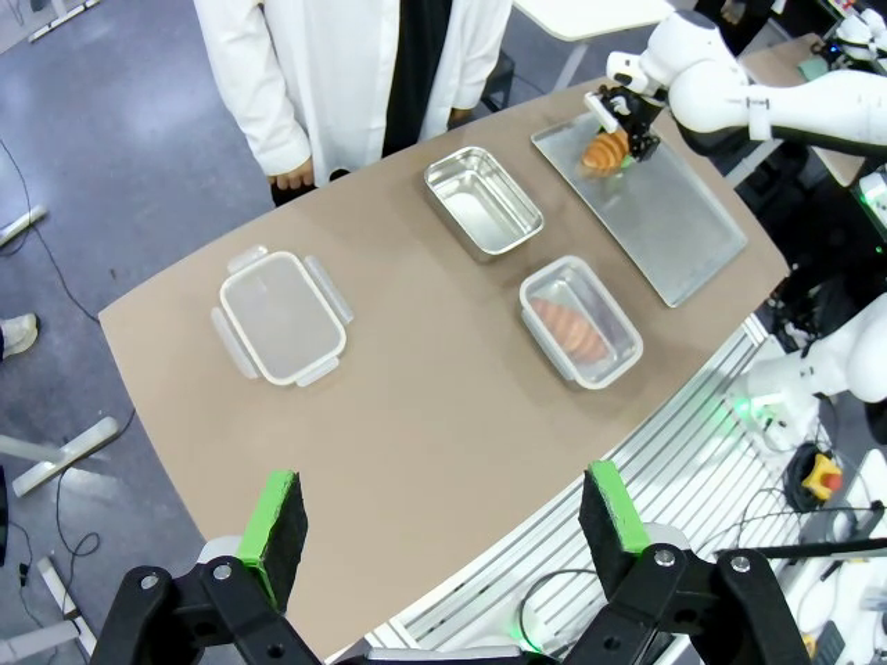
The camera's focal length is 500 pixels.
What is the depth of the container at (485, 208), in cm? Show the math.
True span ≈ 18.0 cm
Opposite edges: (448, 157), (514, 246)
Apparent span = sqrt((514 - 448)^2 + (246 - 157)^2) = 111 px
Depth = focal length * true span / apparent span = 500 * 18.0 / 111 = 81.1 cm
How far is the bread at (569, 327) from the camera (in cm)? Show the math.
True span ≈ 12.1 cm
Opposite edges: (547, 301), (597, 360)
Apparent span = sqrt((597 - 547)^2 + (360 - 301)^2) = 77 px
Depth = focal length * true span / apparent span = 500 * 12.1 / 77 = 78.6 cm
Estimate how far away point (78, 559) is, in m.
1.175
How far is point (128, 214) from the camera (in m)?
1.566
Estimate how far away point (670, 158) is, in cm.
94.7
